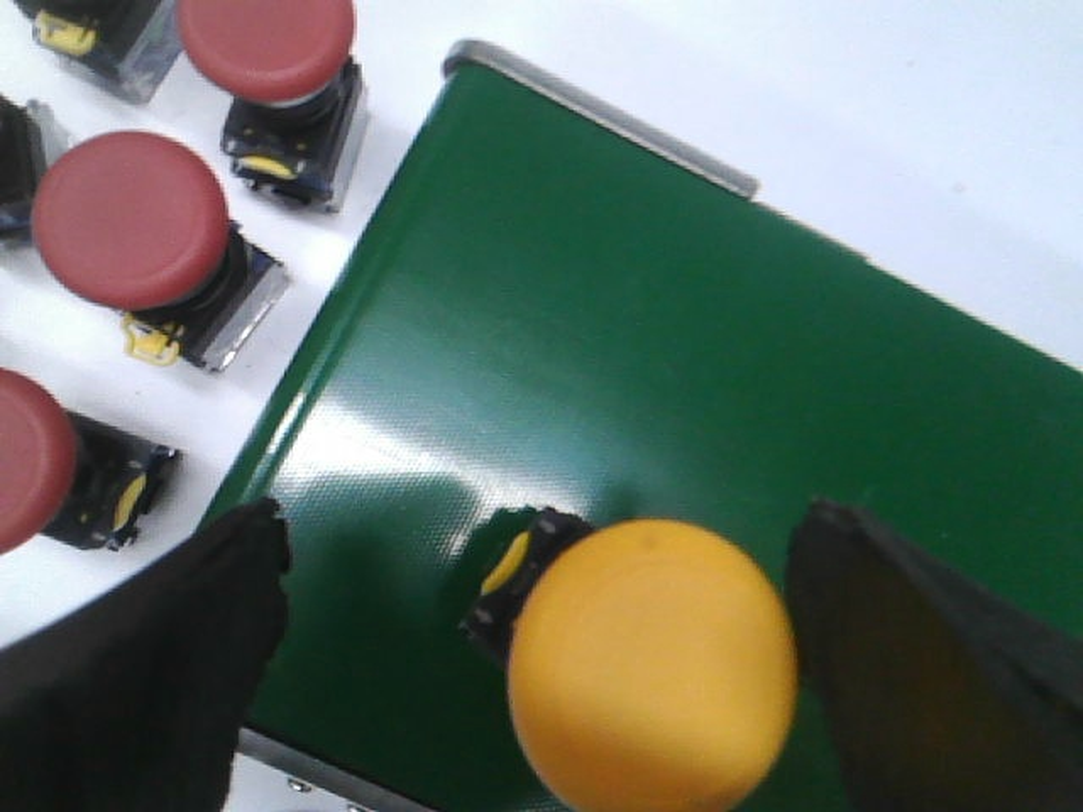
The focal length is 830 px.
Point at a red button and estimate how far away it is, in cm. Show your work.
Location: (273, 51)
Edges: (186, 51), (349, 51)
Span in the image = 349 - 186 = 163 px
Real span ≈ 3.4 cm
Distance from the camera = focal length × real span / span in the image = 830 × 3.4 / 163 = 17.3 cm
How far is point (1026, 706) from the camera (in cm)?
6.8
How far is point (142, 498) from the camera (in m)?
0.21
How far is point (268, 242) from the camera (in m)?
0.25
